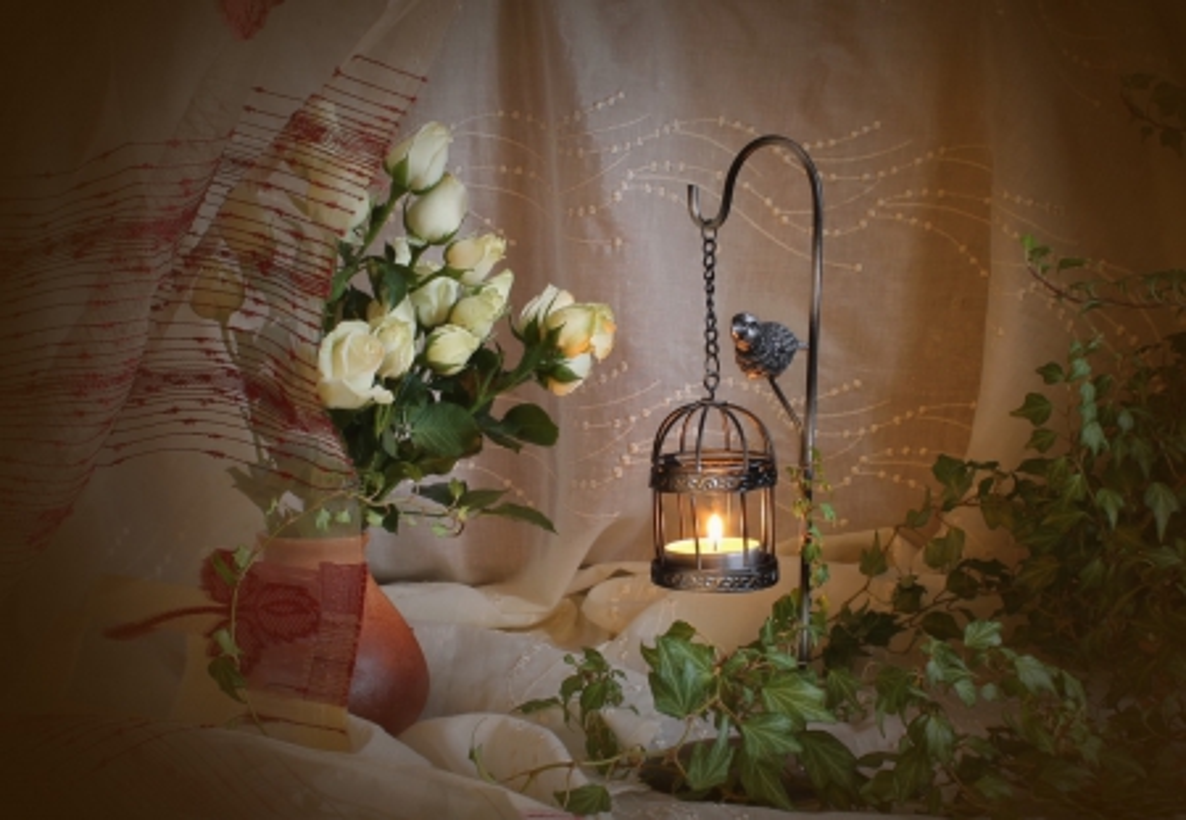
depth order the terracotta vase at (378, 636) vs the surface at (185, 481) - farther = the terracotta vase at (378, 636)
line length the lit candle at (712, 541) to the bouquet of white roses at (438, 346) = 17.1 centimeters
camera-to-small bird figurine at (765, 354) distance = 80.7 centimeters
